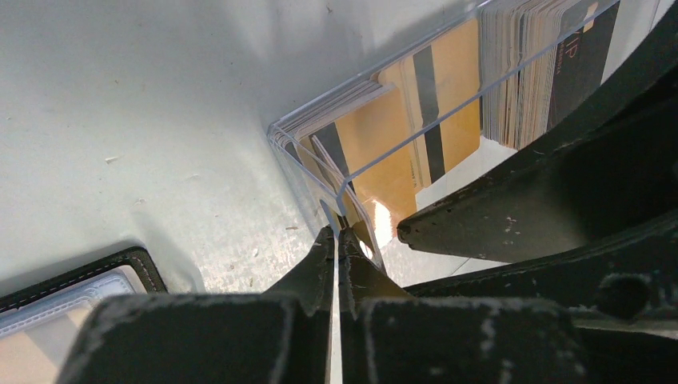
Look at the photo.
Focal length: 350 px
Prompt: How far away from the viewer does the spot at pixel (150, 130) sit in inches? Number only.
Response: 5.0

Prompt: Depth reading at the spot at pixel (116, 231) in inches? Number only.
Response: 5.4

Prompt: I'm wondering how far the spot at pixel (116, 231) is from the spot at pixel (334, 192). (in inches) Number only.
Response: 3.5

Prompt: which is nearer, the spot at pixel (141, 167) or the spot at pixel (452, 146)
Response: spot at pixel (141, 167)

